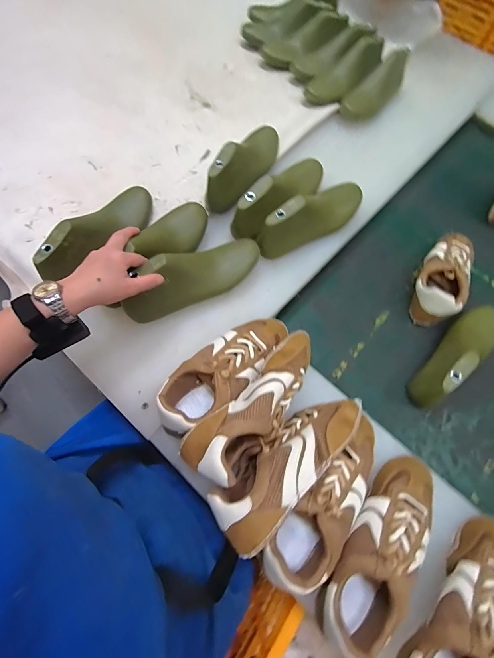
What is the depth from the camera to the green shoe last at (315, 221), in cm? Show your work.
Edge pixels: (255, 240), (362, 192)
Actual size across the line of sight ≈ 21.0 cm
Size in the image = sqrt((362 - 255)^2 + (240 - 192)^2) = 117 px
Focal length ≈ 310 px
Depth = focal length * actual size / size in the image = 310 * 21.0 / 117 = 55.6 cm
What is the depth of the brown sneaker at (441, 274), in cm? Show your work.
Edge pixels: (451, 233), (433, 325)
Actual size across the line of sight ≈ 17.8 cm
Size in the image = sqrt((451 - 433)^2 + (325 - 233)^2) = 94 px
Depth = focal length * actual size / size in the image = 310 * 17.8 / 94 = 58.7 cm
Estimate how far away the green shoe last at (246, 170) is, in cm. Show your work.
Edge pixels: (277, 132), (205, 204)
Actual size across the line of sight ≈ 19.6 cm
Size in the image = sqrt((277 - 205)^2 + (204 - 132)^2) = 102 px
Depth = focal length * actual size / size in the image = 310 * 19.6 / 102 = 59.6 cm
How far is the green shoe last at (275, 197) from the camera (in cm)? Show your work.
Edge pixels: (230, 230), (320, 162)
Actual size across the line of sight ≈ 20.6 cm
Size in the image = sqrt((320 - 230)^2 + (230 - 162)^2) = 113 px
Depth = focal length * actual size / size in the image = 310 * 20.6 / 113 = 56.5 cm
